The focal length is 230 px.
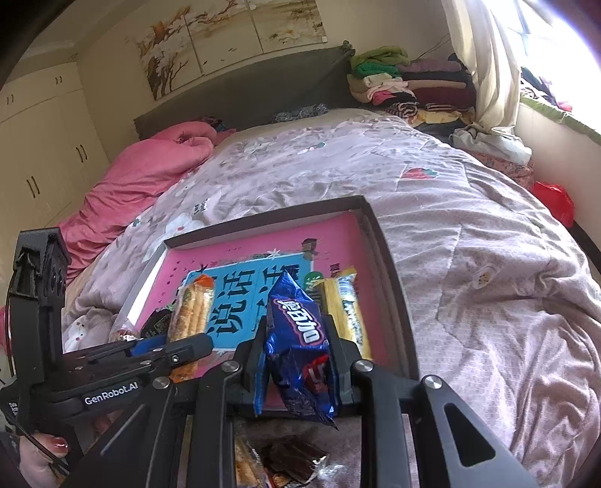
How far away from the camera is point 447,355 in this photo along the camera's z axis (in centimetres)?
14.1

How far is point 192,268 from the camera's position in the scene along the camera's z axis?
28.9cm

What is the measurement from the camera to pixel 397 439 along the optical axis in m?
0.04

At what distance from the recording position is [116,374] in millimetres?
78

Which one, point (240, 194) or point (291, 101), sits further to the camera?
point (291, 101)

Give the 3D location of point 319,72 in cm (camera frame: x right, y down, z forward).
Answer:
(17.4, -155.8, 140.5)

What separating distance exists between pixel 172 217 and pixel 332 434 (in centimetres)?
49.1

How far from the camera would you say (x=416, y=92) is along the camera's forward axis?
109.7 cm

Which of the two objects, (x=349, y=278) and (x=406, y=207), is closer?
(x=349, y=278)

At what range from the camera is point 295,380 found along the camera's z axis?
3.42 inches

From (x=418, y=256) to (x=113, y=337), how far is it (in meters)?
0.32

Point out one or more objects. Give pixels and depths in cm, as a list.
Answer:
- grey quilt (470, 233): 19.7 cm
- blue cookie pack (297, 334): 9.1 cm

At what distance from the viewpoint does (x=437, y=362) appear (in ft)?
0.46

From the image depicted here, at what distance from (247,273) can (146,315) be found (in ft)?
0.49

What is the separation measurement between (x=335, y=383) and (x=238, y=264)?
21.5 centimetres

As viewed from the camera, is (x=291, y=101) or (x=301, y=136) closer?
(x=301, y=136)

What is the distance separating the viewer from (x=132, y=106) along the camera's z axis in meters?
1.55

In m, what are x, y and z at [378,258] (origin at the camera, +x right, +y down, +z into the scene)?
(0.075, -0.004, 0.206)
